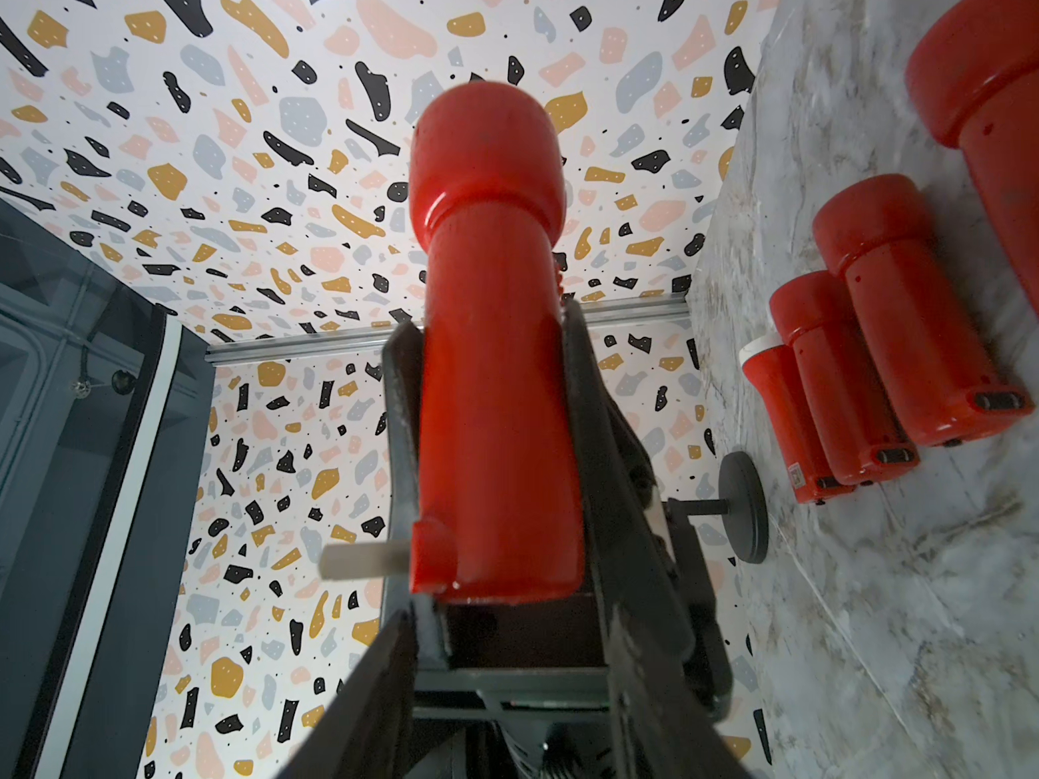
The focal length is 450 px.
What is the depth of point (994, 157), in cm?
14.7
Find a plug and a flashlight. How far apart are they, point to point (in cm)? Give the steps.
Plug: at (435, 554), depth ≈ 8.3 cm
Flashlight: at (488, 327), depth ≈ 9.9 cm
Gap across the image ≈ 4.2 cm
Depth gap = 9.9 − 8.3 = 1.6 cm
Distance = √(gap across the image² + depth gap²) = √(4.2² + 1.6²) = 4.5 cm
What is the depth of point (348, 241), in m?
0.664
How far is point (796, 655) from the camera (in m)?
0.415
